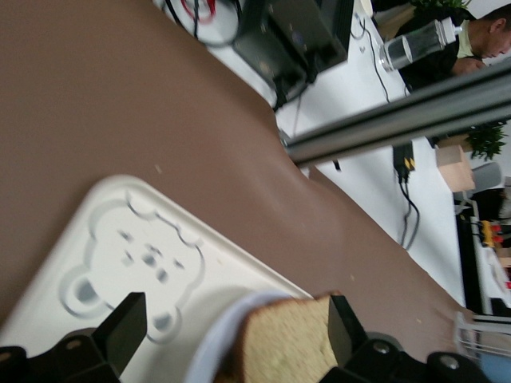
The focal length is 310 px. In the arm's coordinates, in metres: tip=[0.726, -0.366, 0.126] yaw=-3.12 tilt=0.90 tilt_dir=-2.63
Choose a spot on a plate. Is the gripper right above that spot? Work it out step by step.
Plate: pixel (219, 339)
Where the gripper would land: (125, 305)
Error right in the picture ≈ 0.077 m
Error up in the picture ≈ -0.032 m
Picture right, in the arm's axes = (cos(yaw), sin(yaw)) = (cos(-3.12), sin(-3.12)) = (-1.000, -0.022)
Picture up, in the arm's axes = (-sin(yaw), cos(yaw)) = (0.022, -1.000)
Move = error right · picture right + error up · picture up = 0.077 · (-1.000, -0.022) + (-0.032) · (0.022, -1.000) = (-0.078, 0.030) m
New position = tip + move = (0.726, -0.366) + (-0.078, 0.030) = (0.648, -0.336) m
Distance to move = √((-0.078)² + 0.030²) = 0.084 m
Lined up (within 0.02 m)? 0.084 ≥ 0.02, so no
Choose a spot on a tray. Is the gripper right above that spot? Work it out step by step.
Tray: pixel (128, 241)
Where the gripper would land: (125, 305)
Error right in the picture ≈ -0.003 m
Error up in the picture ≈ 0.052 m
Picture right, in the arm's axes = (cos(yaw), sin(yaw)) = (cos(-3.12), sin(-3.12)) = (-1.000, -0.022)
Picture up, in the arm's axes = (-sin(yaw), cos(yaw)) = (0.022, -1.000)
Move = error right · picture right + error up · picture up = -0.003 · (-1.000, -0.022) + 0.052 · (0.022, -1.000) = (0.004, -0.052) m
New position = tip + move = (0.726, -0.366) + (0.004, -0.052) = (0.730, -0.418) m
Distance to move = √(0.004² + (-0.052)²) = 0.052 m
Lined up (within 0.02 m)? 0.052 ≥ 0.02, so no
